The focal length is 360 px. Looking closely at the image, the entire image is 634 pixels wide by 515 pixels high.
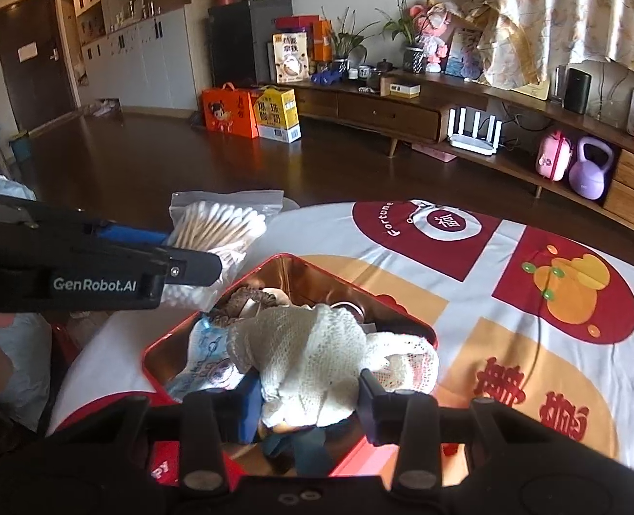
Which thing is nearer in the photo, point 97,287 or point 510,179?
point 97,287

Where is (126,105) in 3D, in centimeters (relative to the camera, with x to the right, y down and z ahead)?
(-205.4, -171.4, 334.7)

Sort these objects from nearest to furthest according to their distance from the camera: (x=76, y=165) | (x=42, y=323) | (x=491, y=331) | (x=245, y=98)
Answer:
(x=491, y=331), (x=42, y=323), (x=245, y=98), (x=76, y=165)

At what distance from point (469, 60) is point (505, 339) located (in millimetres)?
1741

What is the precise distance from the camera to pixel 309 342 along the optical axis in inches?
4.90

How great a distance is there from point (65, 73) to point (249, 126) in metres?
3.798

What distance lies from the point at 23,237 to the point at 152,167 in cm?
223.4

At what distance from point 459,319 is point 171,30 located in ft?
9.932

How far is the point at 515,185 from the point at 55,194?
9.129ft

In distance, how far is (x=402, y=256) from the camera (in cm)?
46.3

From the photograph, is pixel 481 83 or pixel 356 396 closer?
pixel 356 396

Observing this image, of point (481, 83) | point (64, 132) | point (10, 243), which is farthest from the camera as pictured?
point (64, 132)

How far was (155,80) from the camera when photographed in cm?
280.1

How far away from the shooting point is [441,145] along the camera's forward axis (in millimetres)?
1676

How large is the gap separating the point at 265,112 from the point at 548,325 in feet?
6.715

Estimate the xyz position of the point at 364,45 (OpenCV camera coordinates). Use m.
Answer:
(0.286, -1.290, 1.927)

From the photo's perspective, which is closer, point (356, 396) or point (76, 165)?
point (356, 396)

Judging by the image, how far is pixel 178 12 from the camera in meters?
2.184

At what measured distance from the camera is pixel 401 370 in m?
0.138

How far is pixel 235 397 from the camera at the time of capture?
0.310 ft

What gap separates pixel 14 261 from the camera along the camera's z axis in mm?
79

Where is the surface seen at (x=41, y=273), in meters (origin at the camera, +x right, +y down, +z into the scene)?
(-0.084, 0.003, 0.088)

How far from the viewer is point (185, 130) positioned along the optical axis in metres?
2.525
